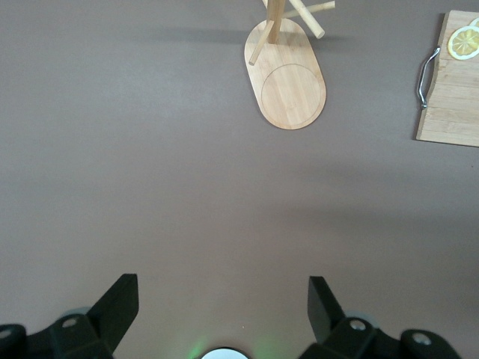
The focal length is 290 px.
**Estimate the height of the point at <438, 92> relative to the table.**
0.7 inches.

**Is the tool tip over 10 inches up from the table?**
Yes.

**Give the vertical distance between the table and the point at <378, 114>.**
0.0 inches.

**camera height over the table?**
24.4 inches.

